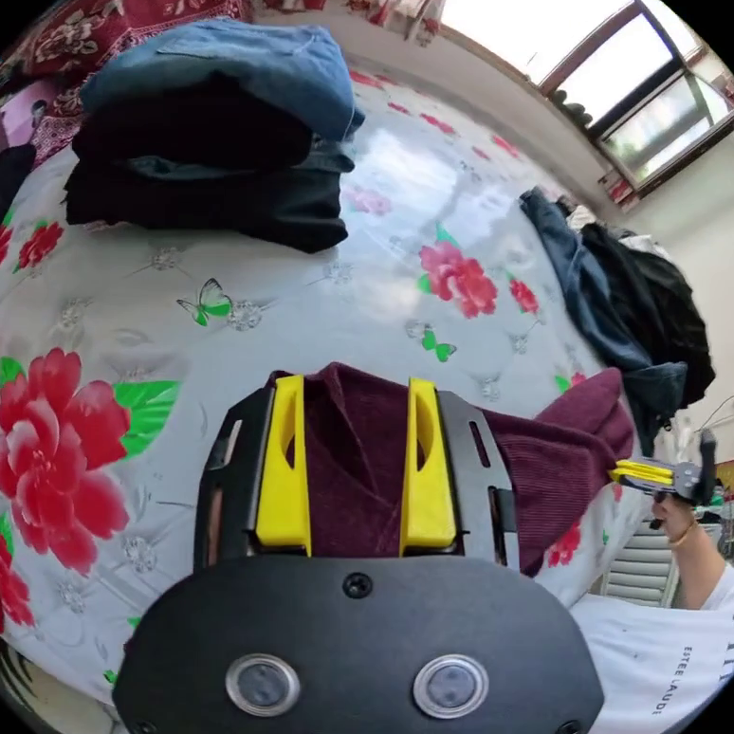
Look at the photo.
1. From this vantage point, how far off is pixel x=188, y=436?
175 mm
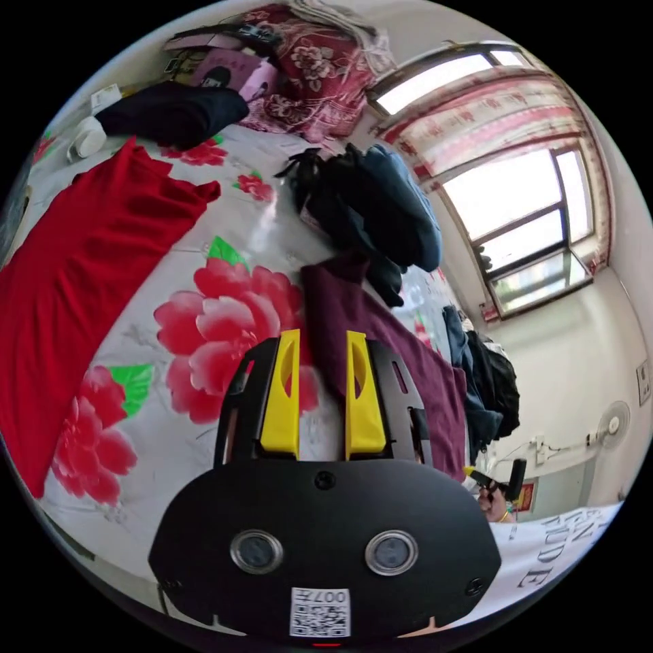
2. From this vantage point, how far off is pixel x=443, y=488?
41 mm
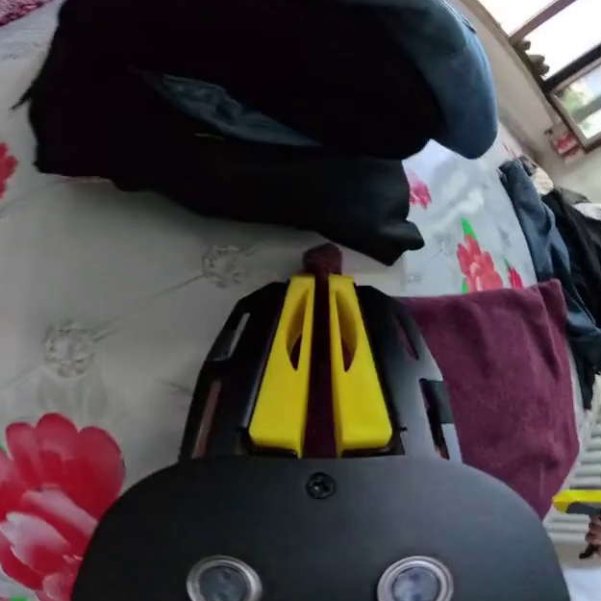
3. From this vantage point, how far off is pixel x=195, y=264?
171 mm
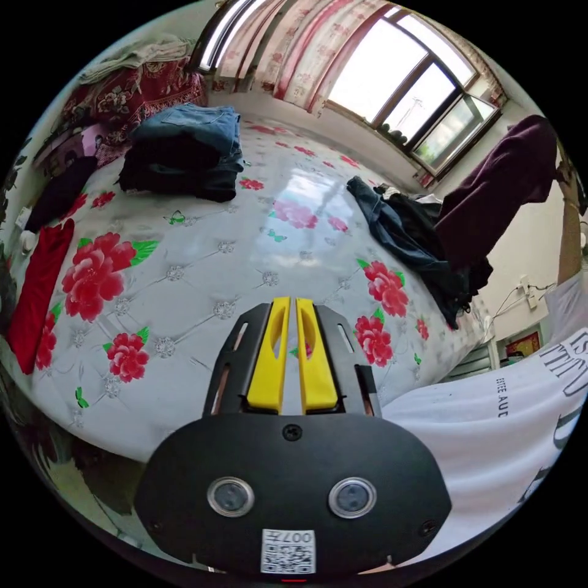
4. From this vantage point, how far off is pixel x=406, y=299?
500 mm
